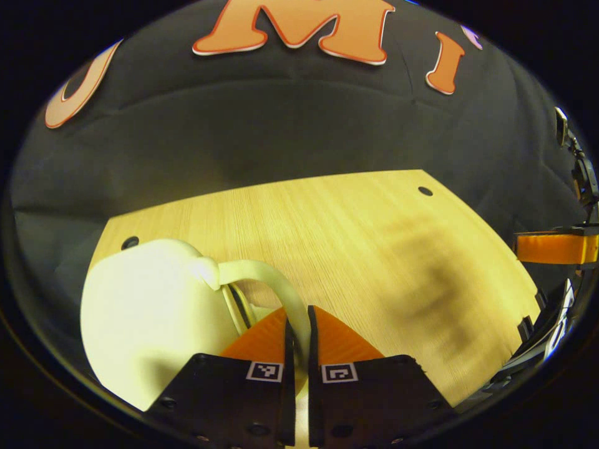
Along the viewing direction, how far away is the spot at pixel [375, 357]? In inches, please.
2.9in
If I'm looking through this camera, how far away is the spot at pixel [443, 112]? In inches, please.
14.2in
Work out how far the spot at pixel [370, 143] is from the camera's viewpoint. In inches, please.
18.4in
What's the range from the camera to the spot at pixel [322, 338]? In inches, please.
3.8in
The spot at pixel [363, 350] — depth? In inches, please.
3.2in
Estimate the true distance between the spot at pixel [419, 100] and the spot at pixel [427, 96]. In inches, please.
1.2in
